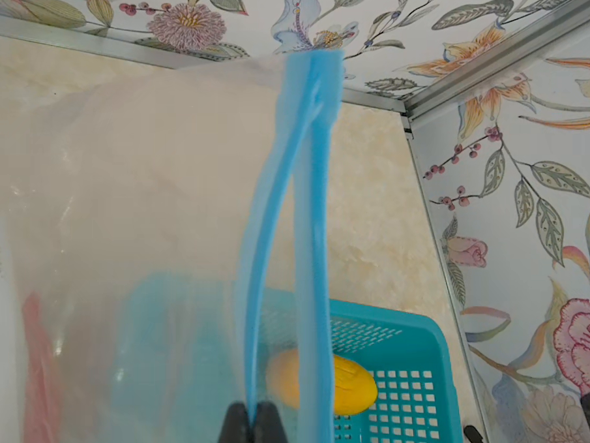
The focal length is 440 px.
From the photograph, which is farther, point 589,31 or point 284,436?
point 589,31

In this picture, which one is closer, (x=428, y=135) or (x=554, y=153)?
(x=554, y=153)

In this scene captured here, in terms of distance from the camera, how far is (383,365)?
527 mm

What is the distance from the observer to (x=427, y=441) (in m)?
0.48

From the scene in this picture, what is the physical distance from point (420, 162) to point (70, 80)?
0.62m

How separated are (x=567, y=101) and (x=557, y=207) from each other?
0.462 ft

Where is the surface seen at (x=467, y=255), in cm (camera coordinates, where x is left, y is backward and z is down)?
(-28.1, -76.8, 4.8)

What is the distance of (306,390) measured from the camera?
11.3 cm

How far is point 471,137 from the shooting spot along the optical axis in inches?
29.69

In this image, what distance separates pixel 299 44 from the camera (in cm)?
56.2

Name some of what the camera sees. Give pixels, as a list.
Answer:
- clear blue-zippered plastic bag [150,179]

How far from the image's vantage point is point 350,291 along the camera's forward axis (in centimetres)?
57.4

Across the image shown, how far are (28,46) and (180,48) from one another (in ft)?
0.56

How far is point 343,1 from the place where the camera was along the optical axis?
1.645ft

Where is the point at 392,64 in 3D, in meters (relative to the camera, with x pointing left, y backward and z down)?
(-0.145, -0.671, -0.227)

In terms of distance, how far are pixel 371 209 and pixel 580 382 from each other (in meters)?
0.35

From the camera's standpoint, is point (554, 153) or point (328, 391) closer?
point (328, 391)

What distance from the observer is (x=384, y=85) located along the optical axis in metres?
0.73
